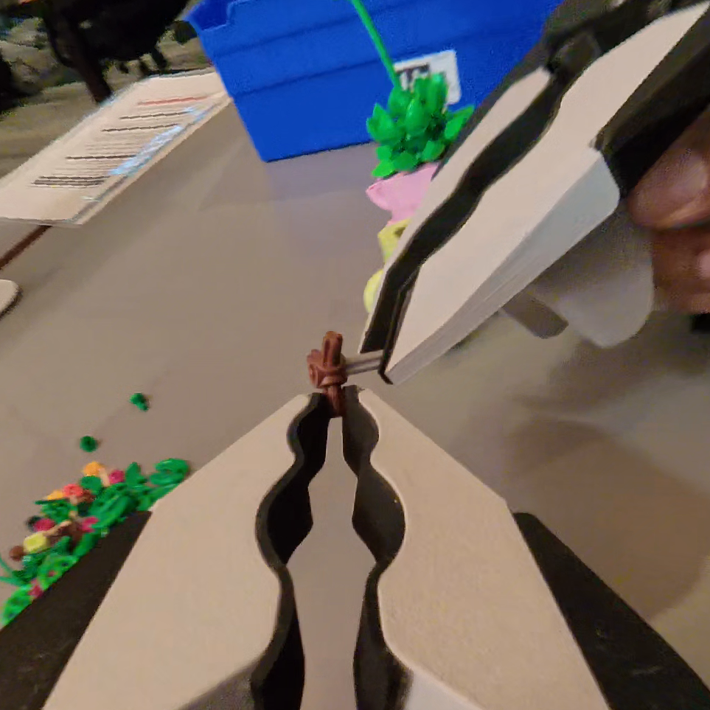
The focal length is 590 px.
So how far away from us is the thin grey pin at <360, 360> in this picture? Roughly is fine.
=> Approximately 15 cm.
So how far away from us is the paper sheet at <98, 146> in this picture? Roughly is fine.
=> Approximately 65 cm.
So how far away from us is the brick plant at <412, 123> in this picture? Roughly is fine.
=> Approximately 28 cm.
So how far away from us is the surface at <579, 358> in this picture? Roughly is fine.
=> Approximately 25 cm.
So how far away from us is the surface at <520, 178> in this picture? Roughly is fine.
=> Approximately 15 cm.
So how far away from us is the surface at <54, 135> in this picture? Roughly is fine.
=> Approximately 353 cm.
